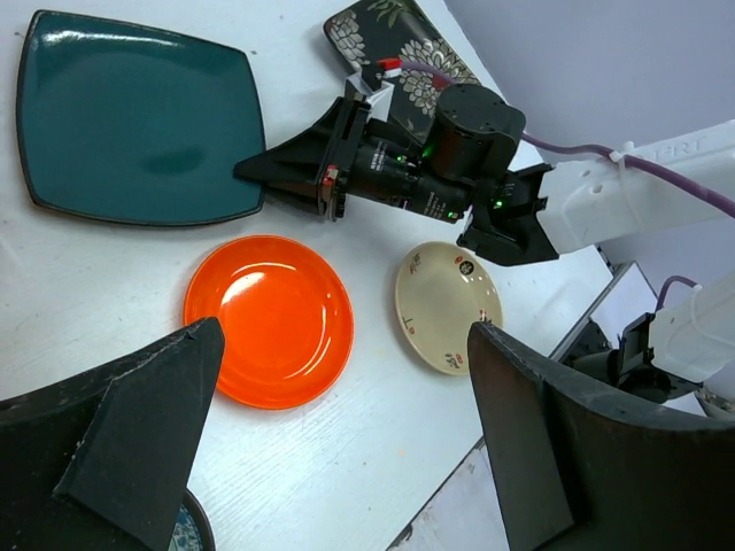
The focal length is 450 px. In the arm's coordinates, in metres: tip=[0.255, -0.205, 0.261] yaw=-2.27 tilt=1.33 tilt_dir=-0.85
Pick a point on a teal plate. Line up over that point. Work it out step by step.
Teal plate: at (132, 121)
Going straight down, the gripper lands at: (186, 409)
Error right in the picture ≈ -0.082 m
Error up in the picture ≈ 0.230 m
Picture right, in the arm's axes = (cos(yaw), sin(yaw)) = (cos(-2.27), sin(-2.27)) = (-0.644, -0.765)
Picture up, in the arm's axes = (-sin(yaw), cos(yaw)) = (0.765, -0.644)
Move = error right · picture right + error up · picture up = -0.082 · (-0.644, -0.765) + 0.230 · (0.765, -0.644) = (0.229, -0.085) m
Goal = tip + move = (0.255, -0.205) + (0.229, -0.085) = (0.484, -0.290) m
Length of the move = √(0.229² + (-0.085)²) = 0.244 m
Lined up before moving (within 0.02 m)? 0.244 ≥ 0.02, so no
